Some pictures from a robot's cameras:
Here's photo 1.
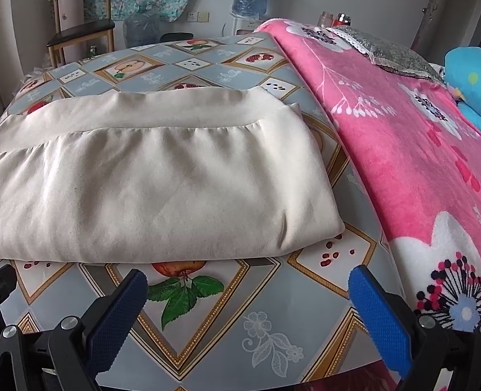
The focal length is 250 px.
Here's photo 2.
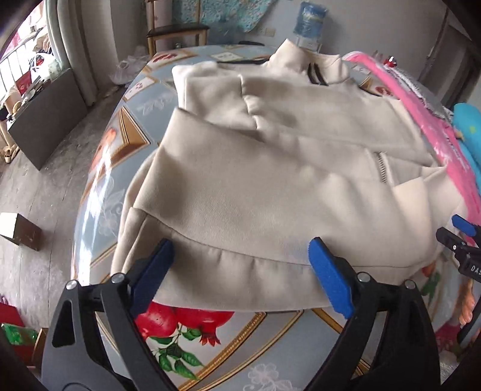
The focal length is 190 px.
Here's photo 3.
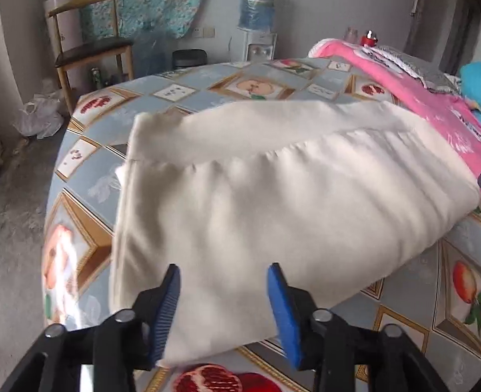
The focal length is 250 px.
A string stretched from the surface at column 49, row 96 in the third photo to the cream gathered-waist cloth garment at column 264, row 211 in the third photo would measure 151.4 centimeters.
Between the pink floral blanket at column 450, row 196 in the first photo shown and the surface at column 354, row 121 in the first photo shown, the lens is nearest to the pink floral blanket at column 450, row 196 in the first photo shown.
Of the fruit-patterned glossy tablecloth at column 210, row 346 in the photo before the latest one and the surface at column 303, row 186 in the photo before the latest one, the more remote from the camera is the surface at column 303, row 186 in the photo before the latest one.
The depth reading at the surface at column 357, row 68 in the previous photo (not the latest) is 43.2 centimeters.
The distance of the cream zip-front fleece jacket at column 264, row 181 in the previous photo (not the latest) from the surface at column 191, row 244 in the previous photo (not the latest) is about 7.0 centimeters.
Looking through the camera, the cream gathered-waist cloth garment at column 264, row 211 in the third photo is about 19.1 centimeters away.
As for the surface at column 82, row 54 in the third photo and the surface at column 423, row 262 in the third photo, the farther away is the surface at column 82, row 54 in the third photo.
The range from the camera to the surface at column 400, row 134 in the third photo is 30.1 centimeters.
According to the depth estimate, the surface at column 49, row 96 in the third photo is 102.3 centimeters from the camera.
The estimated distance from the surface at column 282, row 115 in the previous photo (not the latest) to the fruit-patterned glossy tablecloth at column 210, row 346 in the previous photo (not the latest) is 23.7 centimeters.
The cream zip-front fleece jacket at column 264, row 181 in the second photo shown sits 13.8 centimeters from the camera.
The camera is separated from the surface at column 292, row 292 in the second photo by 10.7 centimeters.
